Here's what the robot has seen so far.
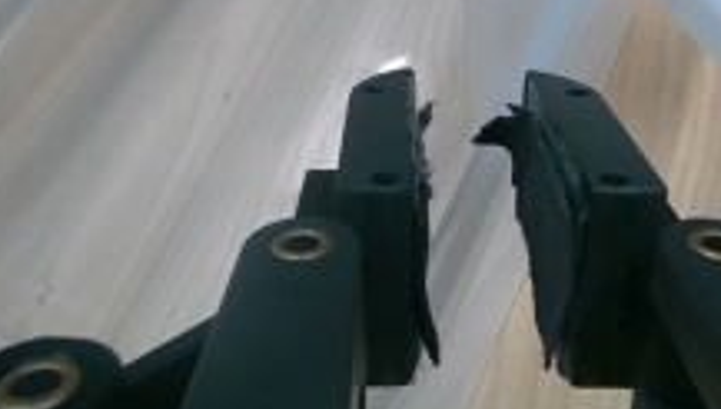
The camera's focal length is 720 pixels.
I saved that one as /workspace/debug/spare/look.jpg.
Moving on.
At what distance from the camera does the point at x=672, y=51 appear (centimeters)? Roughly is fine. 22 centimetres
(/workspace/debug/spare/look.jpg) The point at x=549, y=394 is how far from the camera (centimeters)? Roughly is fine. 18 centimetres
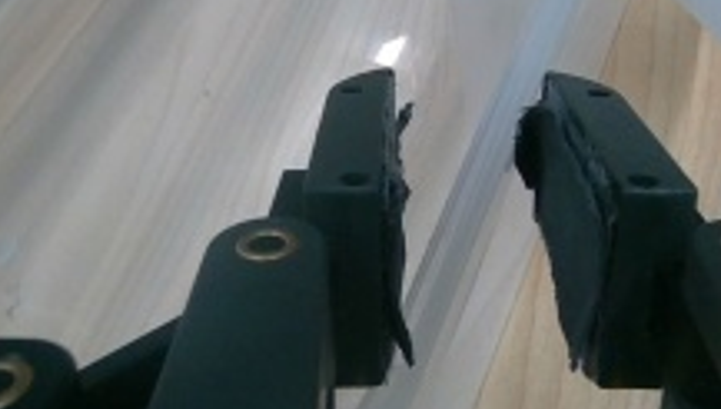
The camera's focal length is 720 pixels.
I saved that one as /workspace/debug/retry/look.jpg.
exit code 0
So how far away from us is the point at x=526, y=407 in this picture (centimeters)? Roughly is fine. 18 centimetres
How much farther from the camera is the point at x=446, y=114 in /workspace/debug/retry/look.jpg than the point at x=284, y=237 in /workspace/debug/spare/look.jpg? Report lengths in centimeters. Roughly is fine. 13 centimetres
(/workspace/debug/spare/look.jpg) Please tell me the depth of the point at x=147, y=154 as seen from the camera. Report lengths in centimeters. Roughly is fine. 24 centimetres
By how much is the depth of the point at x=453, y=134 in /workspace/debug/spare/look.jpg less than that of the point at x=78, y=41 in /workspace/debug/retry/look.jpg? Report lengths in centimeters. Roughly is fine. 4 centimetres
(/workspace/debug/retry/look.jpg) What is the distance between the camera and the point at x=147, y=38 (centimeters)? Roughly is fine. 25 centimetres
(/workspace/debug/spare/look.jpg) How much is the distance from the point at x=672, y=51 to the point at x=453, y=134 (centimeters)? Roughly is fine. 8 centimetres
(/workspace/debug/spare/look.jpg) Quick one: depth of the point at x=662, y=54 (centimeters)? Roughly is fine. 22 centimetres
